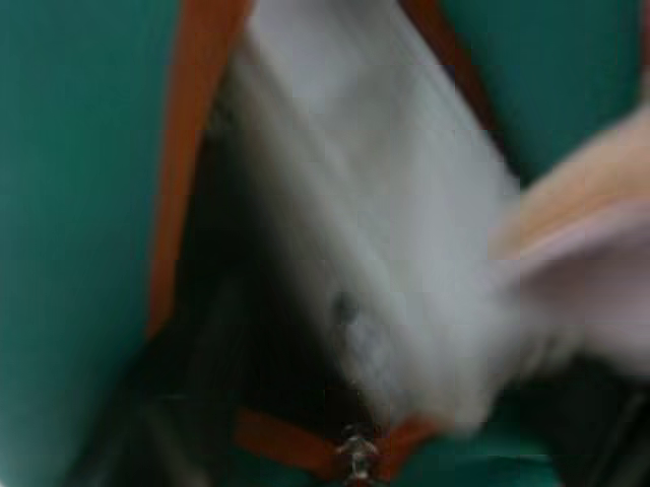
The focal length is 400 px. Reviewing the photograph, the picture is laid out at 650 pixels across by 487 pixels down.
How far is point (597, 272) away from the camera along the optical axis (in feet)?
0.172

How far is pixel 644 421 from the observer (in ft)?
0.192

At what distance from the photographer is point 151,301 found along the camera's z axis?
6.8cm

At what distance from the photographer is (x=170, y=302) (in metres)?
0.069

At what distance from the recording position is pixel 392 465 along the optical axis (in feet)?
0.293

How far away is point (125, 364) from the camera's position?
6.6 centimetres

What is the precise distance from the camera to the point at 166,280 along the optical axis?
6.8cm

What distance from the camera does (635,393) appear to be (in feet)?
0.188
